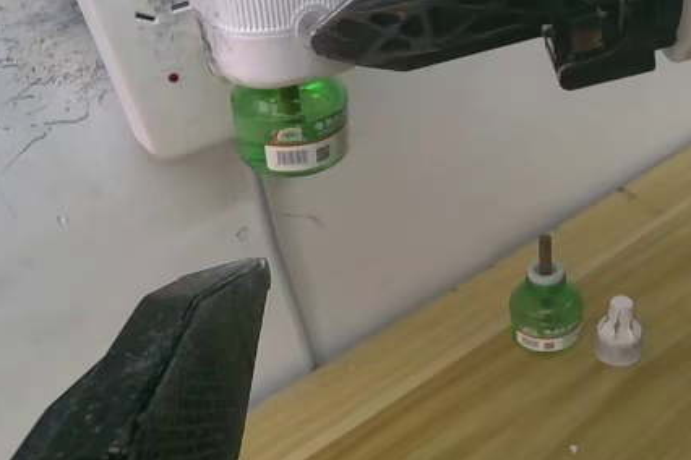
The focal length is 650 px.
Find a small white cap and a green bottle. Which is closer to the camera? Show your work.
Small white cap: pixel (618, 344), depth ≈ 37.6 cm
Green bottle: pixel (291, 130), depth ≈ 21.3 cm
Compare the depths: 21.3 < 37.6
Closer to the camera: green bottle
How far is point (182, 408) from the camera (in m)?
0.067
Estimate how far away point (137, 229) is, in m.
0.315
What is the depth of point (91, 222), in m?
0.300
